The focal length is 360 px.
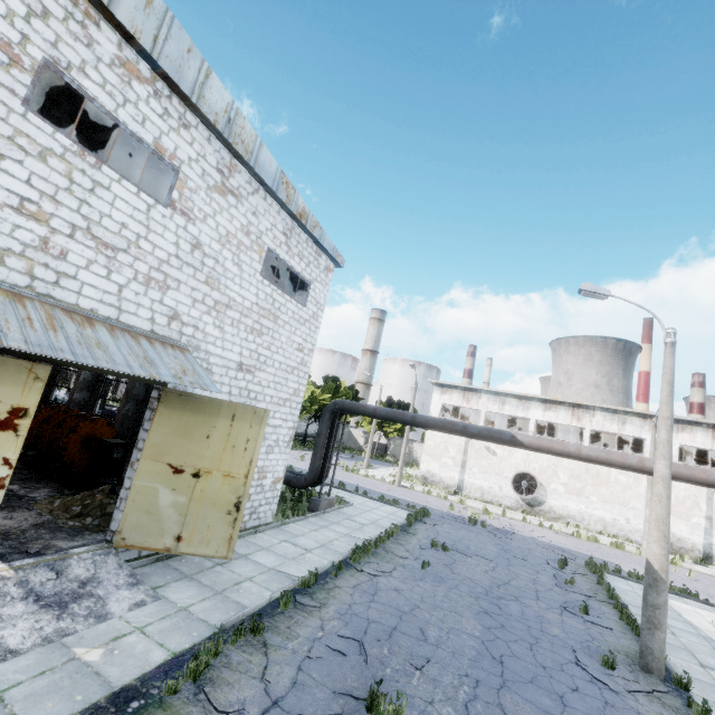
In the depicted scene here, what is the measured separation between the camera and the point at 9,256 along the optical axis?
6184 millimetres

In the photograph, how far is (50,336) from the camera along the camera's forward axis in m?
5.89

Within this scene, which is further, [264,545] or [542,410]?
[542,410]

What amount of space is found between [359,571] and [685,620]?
1247 cm

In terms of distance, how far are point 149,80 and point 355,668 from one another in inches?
503

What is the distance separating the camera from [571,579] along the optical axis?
14133mm

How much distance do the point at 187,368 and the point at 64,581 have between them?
185 inches

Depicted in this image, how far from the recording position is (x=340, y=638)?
7.43 m

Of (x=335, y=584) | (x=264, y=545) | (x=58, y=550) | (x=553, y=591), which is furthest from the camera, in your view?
(x=553, y=591)

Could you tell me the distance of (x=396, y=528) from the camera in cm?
1586

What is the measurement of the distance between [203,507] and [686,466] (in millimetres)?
15121

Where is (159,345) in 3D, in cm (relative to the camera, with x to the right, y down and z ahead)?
(-469, -28, 846)

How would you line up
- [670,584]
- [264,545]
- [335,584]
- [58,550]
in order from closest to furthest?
1. [58,550]
2. [335,584]
3. [264,545]
4. [670,584]

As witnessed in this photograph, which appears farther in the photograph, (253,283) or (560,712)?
(253,283)

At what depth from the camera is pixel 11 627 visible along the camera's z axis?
5.71 m

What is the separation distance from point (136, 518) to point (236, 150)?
9.92m

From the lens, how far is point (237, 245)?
35.3ft

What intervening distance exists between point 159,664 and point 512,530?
21.9 metres

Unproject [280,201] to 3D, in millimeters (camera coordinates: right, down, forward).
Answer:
(-2564, -5221, 11977)

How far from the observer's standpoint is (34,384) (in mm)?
5605

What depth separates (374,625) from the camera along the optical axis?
27.2 feet

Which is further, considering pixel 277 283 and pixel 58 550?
pixel 277 283

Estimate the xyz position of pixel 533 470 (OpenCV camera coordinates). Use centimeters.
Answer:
(1493, 962, 3033)
